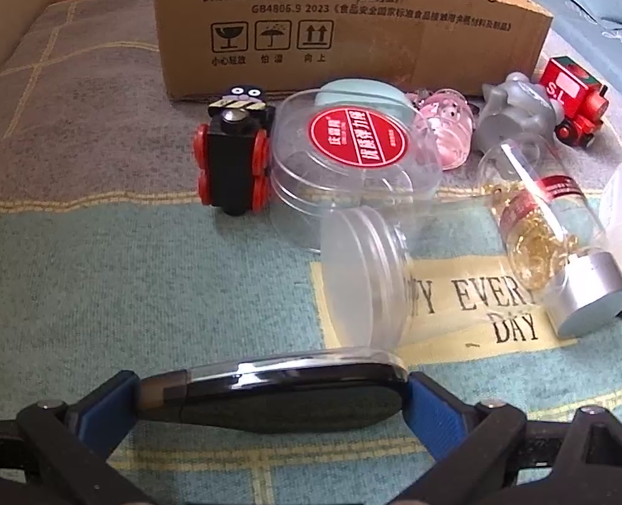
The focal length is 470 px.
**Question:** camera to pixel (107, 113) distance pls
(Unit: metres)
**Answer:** 0.253 m

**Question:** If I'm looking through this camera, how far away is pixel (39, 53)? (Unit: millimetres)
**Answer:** 300 mm

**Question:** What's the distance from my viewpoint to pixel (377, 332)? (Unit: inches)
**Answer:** 5.7 in

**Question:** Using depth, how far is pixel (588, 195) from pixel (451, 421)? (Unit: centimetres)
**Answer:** 22.3 cm

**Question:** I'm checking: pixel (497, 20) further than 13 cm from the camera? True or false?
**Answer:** true

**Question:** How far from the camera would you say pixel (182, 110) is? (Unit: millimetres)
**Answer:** 261 mm

